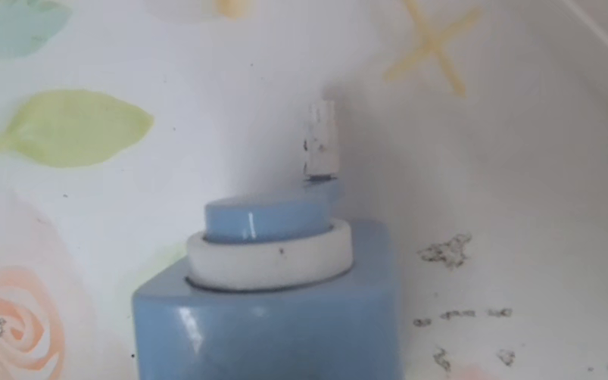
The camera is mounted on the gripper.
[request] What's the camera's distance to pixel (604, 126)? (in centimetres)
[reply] roughly 14.8 cm
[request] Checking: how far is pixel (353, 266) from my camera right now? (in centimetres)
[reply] roughly 10.2 cm
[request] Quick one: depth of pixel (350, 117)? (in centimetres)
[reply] roughly 15.7 cm
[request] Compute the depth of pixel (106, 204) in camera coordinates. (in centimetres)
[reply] roughly 17.0 cm
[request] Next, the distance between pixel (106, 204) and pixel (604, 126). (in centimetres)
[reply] roughly 15.5 cm
